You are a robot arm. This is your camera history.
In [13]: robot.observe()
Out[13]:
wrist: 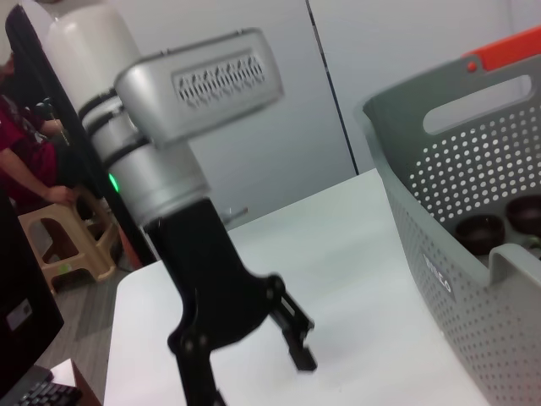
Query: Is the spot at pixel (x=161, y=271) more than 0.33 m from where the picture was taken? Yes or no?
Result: yes
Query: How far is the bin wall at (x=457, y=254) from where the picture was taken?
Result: 0.306 m
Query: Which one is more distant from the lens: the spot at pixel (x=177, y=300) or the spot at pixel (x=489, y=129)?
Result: the spot at pixel (x=177, y=300)
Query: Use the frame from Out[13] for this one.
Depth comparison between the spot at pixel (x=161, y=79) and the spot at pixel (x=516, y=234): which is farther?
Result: the spot at pixel (x=516, y=234)
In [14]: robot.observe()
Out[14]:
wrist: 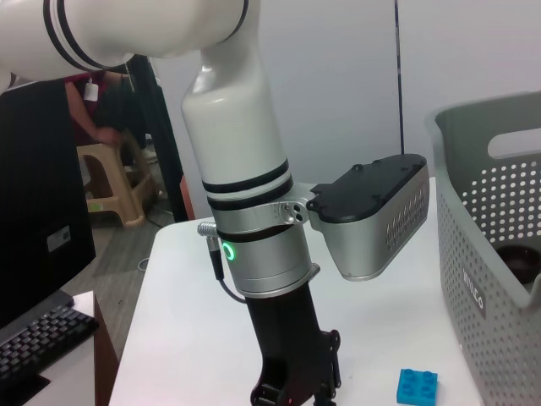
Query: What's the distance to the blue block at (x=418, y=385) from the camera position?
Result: 0.444 m
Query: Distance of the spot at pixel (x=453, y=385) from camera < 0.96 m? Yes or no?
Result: yes
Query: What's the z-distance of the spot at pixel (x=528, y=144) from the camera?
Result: 0.849 m
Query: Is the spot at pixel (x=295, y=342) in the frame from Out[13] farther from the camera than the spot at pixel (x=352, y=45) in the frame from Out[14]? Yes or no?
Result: no
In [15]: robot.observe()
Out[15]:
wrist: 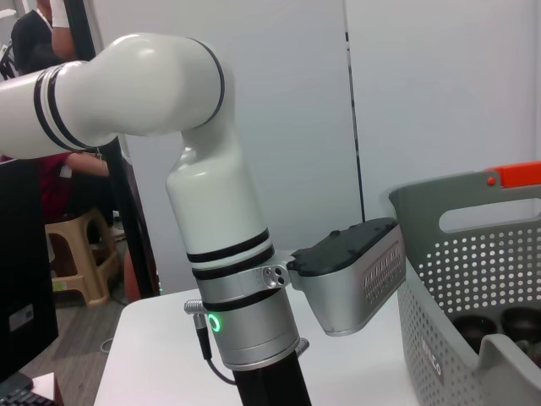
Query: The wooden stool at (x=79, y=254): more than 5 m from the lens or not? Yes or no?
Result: no
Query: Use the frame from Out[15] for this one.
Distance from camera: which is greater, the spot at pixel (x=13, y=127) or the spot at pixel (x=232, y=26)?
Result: the spot at pixel (x=232, y=26)
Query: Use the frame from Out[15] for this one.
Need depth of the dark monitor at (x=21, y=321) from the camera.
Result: 0.893 m
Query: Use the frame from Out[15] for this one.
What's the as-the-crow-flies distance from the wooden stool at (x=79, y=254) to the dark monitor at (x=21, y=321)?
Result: 1.745 m
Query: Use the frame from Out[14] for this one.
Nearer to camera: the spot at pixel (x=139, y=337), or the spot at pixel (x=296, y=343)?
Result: the spot at pixel (x=296, y=343)
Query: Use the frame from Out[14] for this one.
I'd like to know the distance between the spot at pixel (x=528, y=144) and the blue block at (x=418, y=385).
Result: 0.562 m
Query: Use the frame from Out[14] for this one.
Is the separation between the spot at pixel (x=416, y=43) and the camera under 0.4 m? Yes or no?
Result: no
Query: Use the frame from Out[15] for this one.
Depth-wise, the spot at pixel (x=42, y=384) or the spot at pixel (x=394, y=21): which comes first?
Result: the spot at pixel (x=394, y=21)
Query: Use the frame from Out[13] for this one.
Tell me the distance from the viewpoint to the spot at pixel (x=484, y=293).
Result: 0.296 m
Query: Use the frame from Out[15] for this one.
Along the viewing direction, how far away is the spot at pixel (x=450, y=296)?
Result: 0.588 m
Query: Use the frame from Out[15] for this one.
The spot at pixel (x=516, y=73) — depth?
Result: 0.801 m
